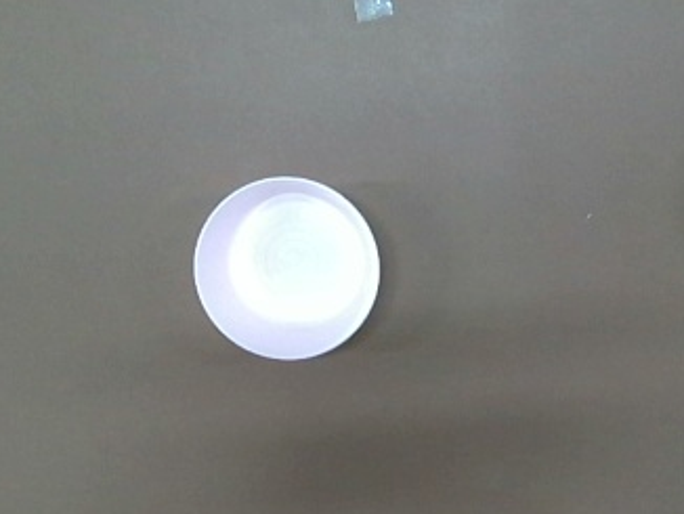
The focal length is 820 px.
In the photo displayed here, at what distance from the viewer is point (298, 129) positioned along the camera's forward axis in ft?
1.839

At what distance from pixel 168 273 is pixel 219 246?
0.048 metres

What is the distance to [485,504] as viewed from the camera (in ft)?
1.928

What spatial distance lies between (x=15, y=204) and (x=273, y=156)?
0.183 metres

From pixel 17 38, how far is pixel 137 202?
133mm

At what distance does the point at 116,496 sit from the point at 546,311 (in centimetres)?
34.3

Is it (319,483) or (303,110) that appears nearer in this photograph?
(303,110)

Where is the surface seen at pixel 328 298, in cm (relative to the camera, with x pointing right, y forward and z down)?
(-0.9, 57.2, 3.0)

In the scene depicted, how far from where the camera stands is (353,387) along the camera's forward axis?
58.4 cm

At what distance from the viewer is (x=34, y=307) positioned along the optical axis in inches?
23.38

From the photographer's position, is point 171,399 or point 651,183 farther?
point 171,399

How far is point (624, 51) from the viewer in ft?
1.754

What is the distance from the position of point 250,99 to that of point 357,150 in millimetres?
80

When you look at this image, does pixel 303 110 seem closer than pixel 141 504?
Yes

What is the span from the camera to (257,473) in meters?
0.599

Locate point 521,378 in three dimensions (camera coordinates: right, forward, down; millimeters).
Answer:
(129, 572, 87)

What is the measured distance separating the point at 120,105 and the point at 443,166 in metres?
0.224

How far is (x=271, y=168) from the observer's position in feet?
1.858

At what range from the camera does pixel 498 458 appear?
58.2 centimetres

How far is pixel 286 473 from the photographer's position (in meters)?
0.597

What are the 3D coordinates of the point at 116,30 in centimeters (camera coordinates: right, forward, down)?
(-15.0, 56.1, -15.1)
